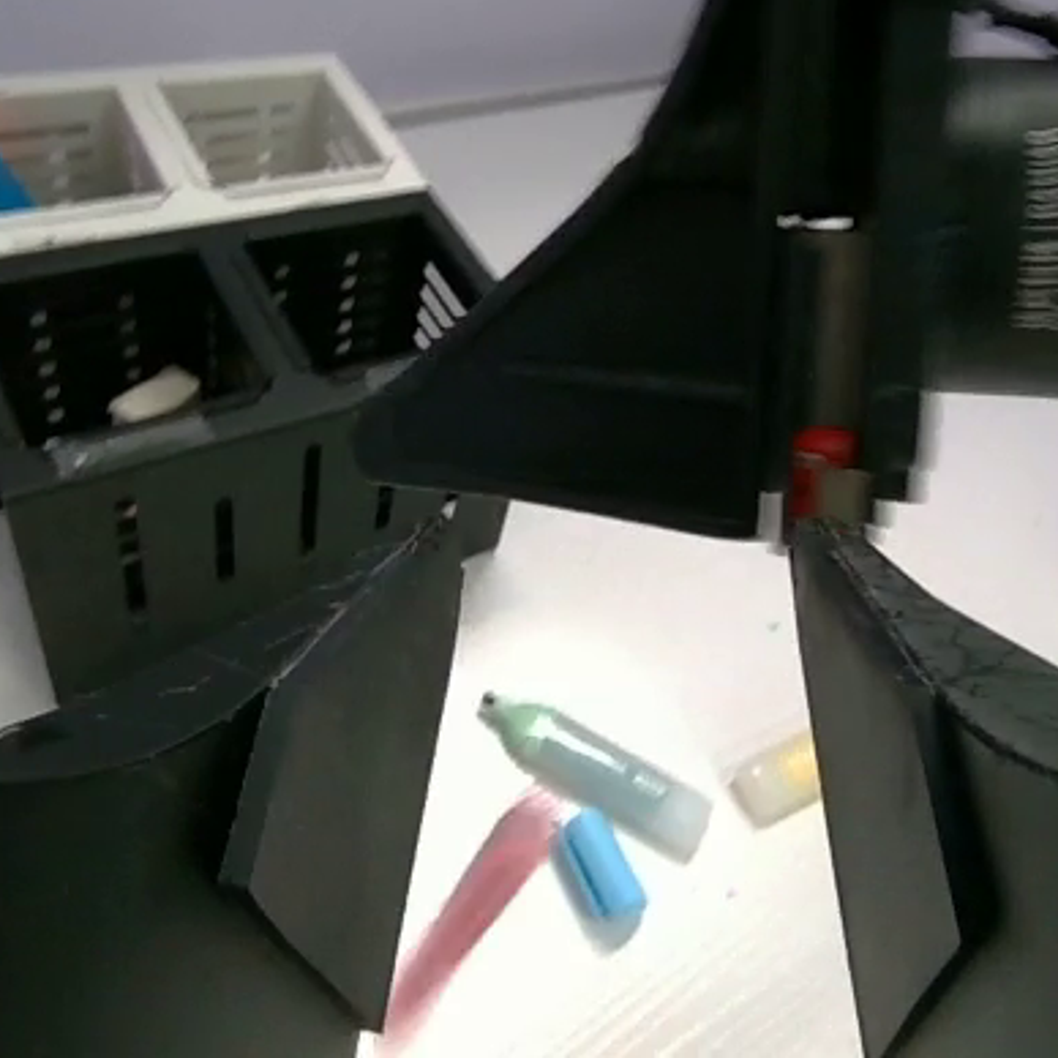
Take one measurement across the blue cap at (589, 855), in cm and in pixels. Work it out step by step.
Physical span ≈ 3.9 cm
Endpoints: (571, 819), (620, 917)
Apparent span = √((620 - 571)² + (917 - 819)²) = 110 px
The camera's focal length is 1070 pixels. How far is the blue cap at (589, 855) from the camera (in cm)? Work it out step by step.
Distance = focal length × physical span / apparent span = 1070 × 3.9 / 110 = 37.9 cm
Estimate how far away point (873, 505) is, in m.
0.158
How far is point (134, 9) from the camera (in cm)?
58.9
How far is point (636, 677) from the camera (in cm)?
47.0
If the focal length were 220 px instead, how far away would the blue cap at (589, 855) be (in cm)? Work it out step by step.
Distance = focal length × physical span / apparent span = 220 × 3.9 / 110 = 7.8 cm
